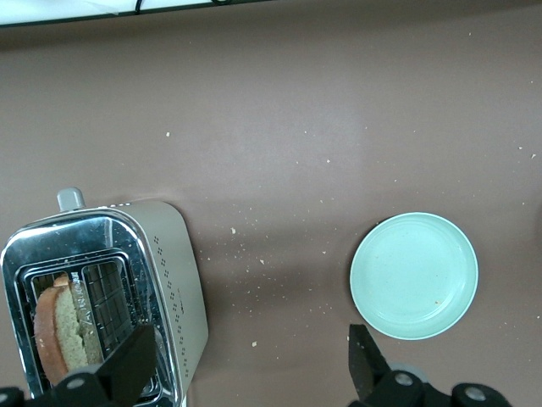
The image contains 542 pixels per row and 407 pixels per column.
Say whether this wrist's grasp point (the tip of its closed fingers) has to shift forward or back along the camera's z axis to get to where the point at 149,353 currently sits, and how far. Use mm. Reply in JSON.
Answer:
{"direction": "back", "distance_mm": 20}

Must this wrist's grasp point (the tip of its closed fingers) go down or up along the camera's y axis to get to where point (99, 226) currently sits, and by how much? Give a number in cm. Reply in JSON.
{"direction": "up", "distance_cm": 4.3}

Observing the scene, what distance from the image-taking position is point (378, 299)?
51.7 centimetres

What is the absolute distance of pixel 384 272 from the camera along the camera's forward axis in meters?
0.516

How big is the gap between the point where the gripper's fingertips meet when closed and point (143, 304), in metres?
0.209

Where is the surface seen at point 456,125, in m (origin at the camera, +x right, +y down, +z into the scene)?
(0.284, -0.127, 0.508)

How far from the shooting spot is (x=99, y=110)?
495 mm

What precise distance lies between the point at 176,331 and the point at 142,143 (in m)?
0.287

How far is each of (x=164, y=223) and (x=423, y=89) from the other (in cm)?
42.9

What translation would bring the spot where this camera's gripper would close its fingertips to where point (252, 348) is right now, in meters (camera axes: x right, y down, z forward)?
(-0.023, 0.164, 0.362)

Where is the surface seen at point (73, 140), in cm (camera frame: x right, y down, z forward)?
(-30.6, -10.2, 49.7)

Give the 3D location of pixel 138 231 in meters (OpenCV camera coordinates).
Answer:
(-0.138, 0.025, 0.333)

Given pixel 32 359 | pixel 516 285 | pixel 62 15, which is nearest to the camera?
pixel 32 359

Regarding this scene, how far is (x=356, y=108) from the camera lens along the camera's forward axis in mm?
503

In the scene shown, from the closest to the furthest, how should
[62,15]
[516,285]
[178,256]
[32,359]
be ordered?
[32,359], [178,256], [62,15], [516,285]

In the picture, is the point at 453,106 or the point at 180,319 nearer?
the point at 180,319

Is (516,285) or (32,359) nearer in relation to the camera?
(32,359)

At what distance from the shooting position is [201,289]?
49.7 cm

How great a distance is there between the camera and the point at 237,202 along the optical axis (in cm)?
50.9

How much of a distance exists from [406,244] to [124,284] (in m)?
0.404

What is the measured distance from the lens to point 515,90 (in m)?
0.506

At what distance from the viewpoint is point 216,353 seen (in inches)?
20.70

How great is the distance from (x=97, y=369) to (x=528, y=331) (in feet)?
2.144

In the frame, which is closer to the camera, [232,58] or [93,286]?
[93,286]

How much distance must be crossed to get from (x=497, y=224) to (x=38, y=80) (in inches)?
29.35

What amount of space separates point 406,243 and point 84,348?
449 mm

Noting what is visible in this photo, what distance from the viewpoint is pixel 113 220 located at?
1.066ft
